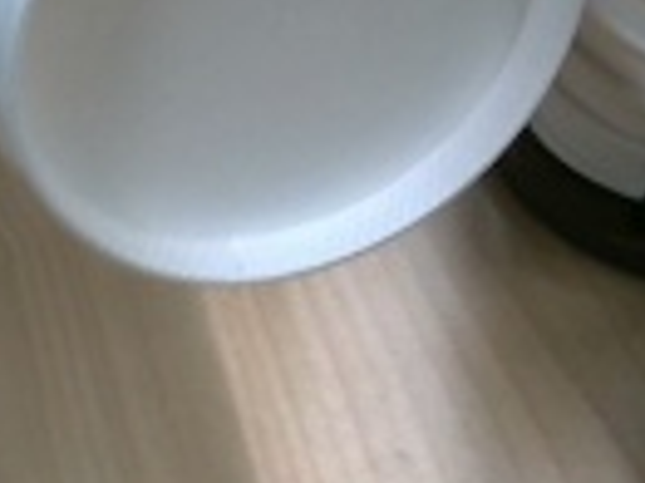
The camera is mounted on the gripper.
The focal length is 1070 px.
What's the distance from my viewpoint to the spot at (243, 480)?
22.4 centimeters

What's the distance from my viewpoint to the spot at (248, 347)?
24.2 centimeters

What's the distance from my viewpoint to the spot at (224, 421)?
23.1 centimeters

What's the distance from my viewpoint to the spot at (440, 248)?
25.8 centimeters

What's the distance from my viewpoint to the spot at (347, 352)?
24.2 centimeters

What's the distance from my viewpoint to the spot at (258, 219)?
12.5 centimeters

